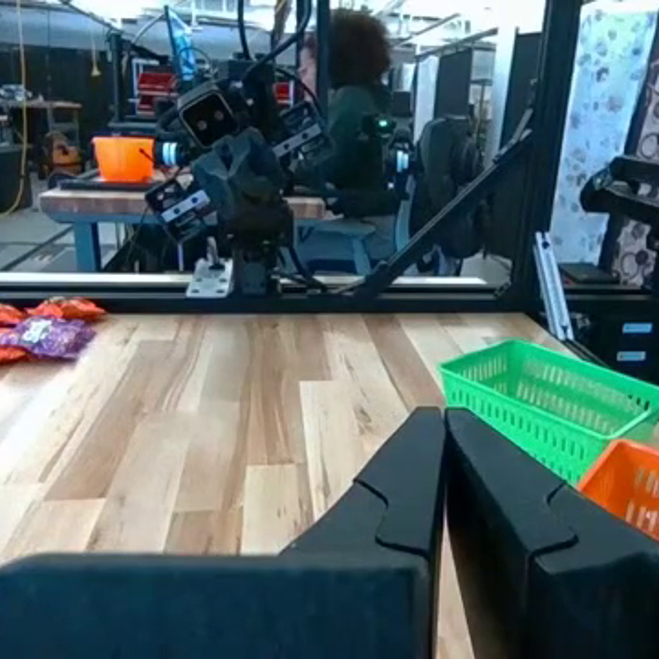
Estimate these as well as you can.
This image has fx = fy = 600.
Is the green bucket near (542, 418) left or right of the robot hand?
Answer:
right
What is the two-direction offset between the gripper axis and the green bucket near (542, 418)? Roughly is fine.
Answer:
right 94 millimetres; down 144 millimetres
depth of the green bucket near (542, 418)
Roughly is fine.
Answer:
approx. 421 millimetres
